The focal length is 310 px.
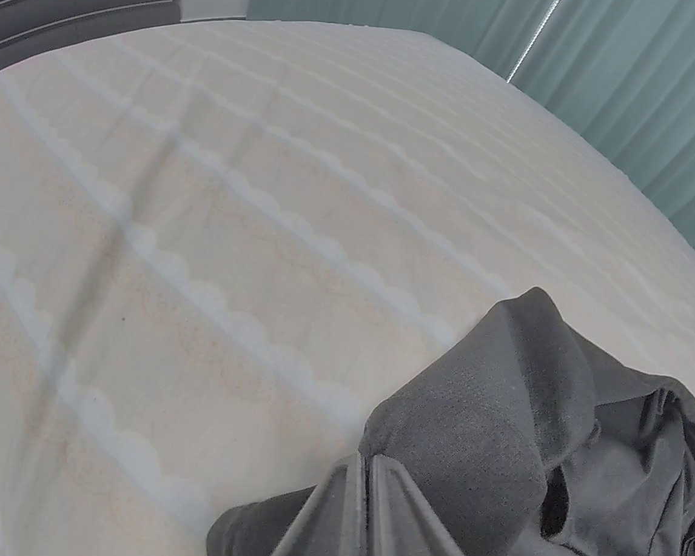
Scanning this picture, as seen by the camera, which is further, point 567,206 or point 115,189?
point 567,206

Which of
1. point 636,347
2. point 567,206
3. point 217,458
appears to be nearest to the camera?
point 217,458

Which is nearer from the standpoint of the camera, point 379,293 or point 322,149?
point 379,293

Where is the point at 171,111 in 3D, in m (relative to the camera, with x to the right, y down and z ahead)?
(-0.158, -0.151, 0.247)

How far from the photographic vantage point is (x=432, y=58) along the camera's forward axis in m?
0.705

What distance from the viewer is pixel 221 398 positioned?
0.430 feet

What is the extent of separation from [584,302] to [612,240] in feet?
0.749

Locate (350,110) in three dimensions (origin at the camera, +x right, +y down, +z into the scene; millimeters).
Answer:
(2, -192, 338)

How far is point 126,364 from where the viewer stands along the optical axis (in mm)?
125

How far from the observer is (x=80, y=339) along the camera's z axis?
0.123 metres

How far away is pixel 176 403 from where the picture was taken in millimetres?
123

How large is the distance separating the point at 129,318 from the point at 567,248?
0.400m

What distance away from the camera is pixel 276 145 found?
0.254m

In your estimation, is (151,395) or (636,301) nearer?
(151,395)

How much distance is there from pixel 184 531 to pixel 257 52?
515 millimetres

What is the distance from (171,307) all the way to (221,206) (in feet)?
0.256

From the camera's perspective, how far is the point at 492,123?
19.34 inches

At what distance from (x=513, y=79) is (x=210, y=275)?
1549 mm

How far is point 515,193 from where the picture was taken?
0.340 meters

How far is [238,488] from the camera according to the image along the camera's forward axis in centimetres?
11.0

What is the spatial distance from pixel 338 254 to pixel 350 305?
38 mm

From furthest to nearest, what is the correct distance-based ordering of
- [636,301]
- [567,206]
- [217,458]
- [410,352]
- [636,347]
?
[567,206] > [636,301] > [636,347] > [410,352] > [217,458]

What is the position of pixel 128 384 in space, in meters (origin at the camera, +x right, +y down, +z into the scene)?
(-0.099, 0.046, 0.121)
